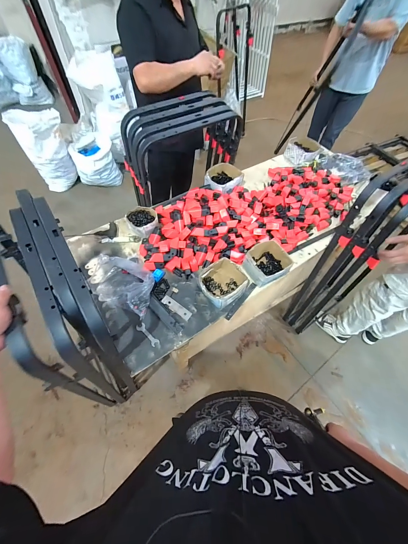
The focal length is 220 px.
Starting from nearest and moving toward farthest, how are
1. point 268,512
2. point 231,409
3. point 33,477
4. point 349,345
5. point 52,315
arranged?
point 268,512 → point 231,409 → point 52,315 → point 33,477 → point 349,345

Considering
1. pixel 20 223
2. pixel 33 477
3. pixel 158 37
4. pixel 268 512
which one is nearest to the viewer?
pixel 268 512

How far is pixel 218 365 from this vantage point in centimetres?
141.2

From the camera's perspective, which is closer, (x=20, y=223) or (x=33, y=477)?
(x=20, y=223)

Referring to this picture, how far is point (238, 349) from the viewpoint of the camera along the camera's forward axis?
1470 mm

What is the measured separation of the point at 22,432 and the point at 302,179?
2.006 m

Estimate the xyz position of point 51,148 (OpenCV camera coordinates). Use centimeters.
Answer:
(-129.3, -104.8, 185.5)

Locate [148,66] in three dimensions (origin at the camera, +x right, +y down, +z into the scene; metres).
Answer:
(-0.220, -0.822, 0.875)

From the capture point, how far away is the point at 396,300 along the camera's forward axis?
1.086m

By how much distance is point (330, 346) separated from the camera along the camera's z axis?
1536mm

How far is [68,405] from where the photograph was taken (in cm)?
125.3

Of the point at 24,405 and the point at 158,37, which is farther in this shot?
the point at 24,405

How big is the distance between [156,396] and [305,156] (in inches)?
66.81

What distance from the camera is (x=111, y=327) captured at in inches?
29.47

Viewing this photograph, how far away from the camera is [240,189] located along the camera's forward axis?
1088 mm

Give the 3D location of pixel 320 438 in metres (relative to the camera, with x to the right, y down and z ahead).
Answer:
(0.159, 0.229, 0.300)

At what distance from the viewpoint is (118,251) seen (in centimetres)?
90.3

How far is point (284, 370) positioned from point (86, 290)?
1354mm

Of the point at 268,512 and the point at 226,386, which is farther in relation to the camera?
the point at 226,386

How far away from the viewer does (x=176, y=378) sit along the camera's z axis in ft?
4.443

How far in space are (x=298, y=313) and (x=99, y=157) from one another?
220.4 centimetres

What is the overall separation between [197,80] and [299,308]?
1436mm

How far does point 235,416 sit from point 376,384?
6.004 feet
